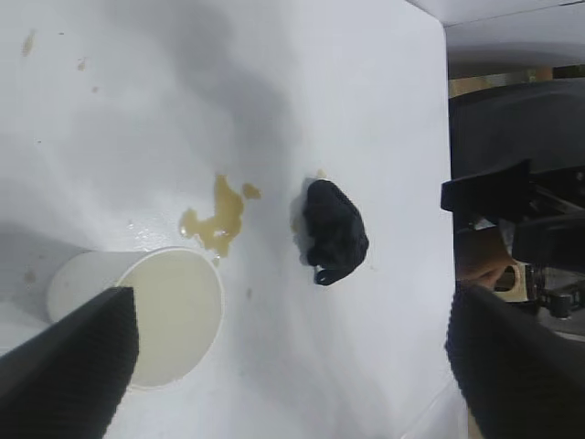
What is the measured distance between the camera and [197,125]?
1.117 feet

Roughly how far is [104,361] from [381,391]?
1.818 feet

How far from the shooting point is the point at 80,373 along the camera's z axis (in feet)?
0.292

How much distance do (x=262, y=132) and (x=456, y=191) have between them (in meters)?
0.169

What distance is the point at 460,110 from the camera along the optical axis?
896 mm

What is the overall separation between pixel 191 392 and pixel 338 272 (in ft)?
0.589

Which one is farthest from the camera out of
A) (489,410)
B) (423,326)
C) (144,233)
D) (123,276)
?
(423,326)

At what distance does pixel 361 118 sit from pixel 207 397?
0.339 metres

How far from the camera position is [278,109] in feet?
1.356

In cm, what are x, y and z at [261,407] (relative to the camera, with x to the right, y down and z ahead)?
(-3.0, 17.9, 40.5)

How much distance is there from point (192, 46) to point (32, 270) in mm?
188

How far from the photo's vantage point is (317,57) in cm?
46.1

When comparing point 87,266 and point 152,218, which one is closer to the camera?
point 87,266

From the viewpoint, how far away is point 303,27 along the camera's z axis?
17.39 inches

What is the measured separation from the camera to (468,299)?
4.14 inches

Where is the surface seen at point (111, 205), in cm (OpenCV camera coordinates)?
(-11.6, -0.1, 28.7)

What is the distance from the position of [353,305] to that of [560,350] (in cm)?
45.2

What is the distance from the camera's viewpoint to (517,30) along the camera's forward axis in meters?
0.764

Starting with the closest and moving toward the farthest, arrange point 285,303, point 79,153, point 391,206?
point 79,153 → point 285,303 → point 391,206

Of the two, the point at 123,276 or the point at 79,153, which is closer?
the point at 123,276

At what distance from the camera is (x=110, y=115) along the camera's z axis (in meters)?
0.285

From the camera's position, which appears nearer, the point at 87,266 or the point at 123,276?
the point at 123,276

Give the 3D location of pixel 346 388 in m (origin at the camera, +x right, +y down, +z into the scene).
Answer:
(0.058, 0.209, 0.521)
